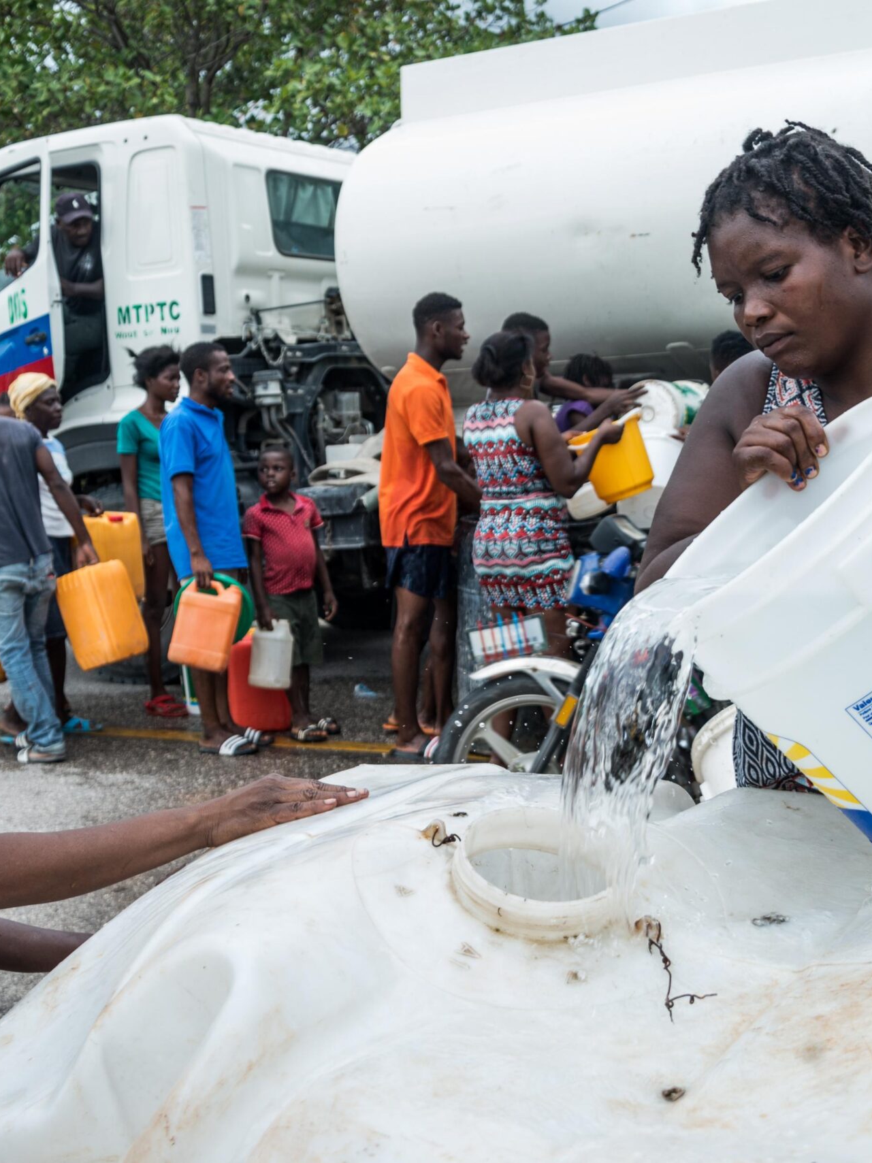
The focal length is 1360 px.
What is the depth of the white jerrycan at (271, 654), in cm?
629.3
